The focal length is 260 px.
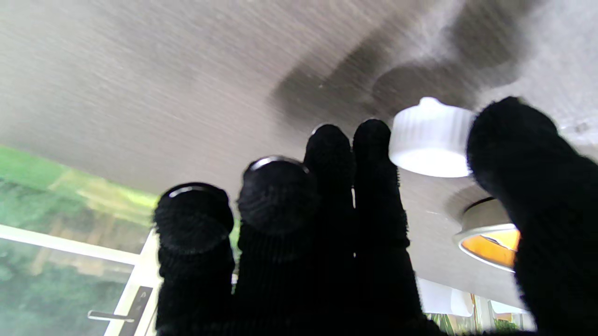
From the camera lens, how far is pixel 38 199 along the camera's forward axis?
299 mm

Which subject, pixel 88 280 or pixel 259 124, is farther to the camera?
pixel 88 280

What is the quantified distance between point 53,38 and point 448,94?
162 millimetres

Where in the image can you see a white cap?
[430,139]

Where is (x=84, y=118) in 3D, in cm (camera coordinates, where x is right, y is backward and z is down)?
(-15.0, -17.2, -3.2)

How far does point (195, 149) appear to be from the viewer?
17.9 centimetres

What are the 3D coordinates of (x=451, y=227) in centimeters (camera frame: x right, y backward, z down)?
(12.1, -21.2, 5.1)

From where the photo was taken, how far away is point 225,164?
192mm

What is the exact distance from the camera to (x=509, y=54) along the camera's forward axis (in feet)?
0.24

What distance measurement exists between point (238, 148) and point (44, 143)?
0.23 m

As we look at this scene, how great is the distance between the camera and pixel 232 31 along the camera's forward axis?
0.09 m

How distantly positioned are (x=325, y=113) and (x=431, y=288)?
25.84 inches

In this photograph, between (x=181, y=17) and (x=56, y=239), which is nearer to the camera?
(x=181, y=17)

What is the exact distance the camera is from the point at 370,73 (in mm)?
90

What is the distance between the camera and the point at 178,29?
90 mm

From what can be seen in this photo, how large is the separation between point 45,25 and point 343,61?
121 millimetres

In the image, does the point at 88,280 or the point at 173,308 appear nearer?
the point at 173,308

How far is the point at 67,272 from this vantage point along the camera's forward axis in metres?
0.29
